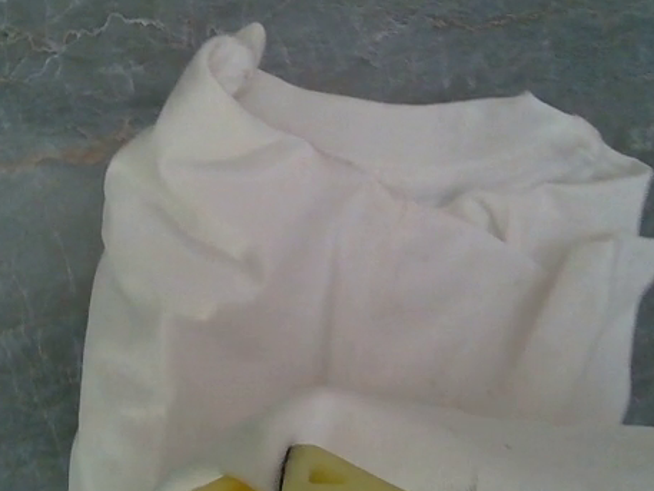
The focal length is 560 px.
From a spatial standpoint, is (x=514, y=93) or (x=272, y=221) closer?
(x=272, y=221)

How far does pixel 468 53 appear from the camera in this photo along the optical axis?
245mm

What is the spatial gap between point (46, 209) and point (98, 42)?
0.197ft

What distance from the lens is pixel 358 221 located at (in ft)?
0.700

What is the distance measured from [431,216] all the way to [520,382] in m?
0.081

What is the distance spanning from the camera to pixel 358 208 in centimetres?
21.3

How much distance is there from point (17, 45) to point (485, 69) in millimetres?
183

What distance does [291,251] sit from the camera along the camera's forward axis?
195 mm

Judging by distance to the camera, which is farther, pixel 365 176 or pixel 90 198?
pixel 365 176

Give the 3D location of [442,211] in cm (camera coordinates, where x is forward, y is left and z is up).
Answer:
(23.2, -4.6, 1.3)

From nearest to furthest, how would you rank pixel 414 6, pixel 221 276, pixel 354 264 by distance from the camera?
pixel 221 276 → pixel 354 264 → pixel 414 6

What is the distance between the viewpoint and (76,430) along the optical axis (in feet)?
0.606

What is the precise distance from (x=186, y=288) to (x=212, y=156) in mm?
41

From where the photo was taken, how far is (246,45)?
0.202 meters

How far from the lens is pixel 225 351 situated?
0.182m

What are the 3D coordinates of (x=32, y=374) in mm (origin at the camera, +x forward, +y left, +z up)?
(179, 100, -44)

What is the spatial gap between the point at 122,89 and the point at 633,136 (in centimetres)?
23.1

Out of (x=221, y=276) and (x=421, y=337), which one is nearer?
(x=221, y=276)

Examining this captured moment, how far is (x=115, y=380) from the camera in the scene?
0.168 m

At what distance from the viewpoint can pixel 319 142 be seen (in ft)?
0.705

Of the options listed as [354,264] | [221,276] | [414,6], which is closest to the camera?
[221,276]

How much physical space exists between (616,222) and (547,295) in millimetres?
50

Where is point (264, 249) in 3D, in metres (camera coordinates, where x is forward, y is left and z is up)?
(0.187, 0.021, -0.002)
